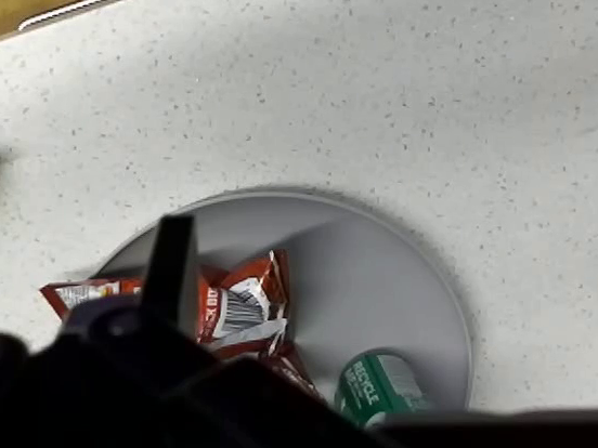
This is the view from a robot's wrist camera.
(1) Please tell me the depth of the bag at (x=238, y=302) as seen from the camera.
Solution: Around 0.461 m.
(2) Please tell me the depth of pixel (x=450, y=203) as seen from the camera.
Solution: Around 0.489 m.
(3) Please tell me the depth of the green can at (x=376, y=383) as seen from the camera.
Solution: Around 0.488 m.
(4) Please tell me the depth of the grey plate at (x=364, y=260) as seen from the camera.
Solution: Around 0.492 m.
(5) Please tell me the depth of pixel (x=359, y=141) as seen from the camera.
Solution: Around 0.465 m.
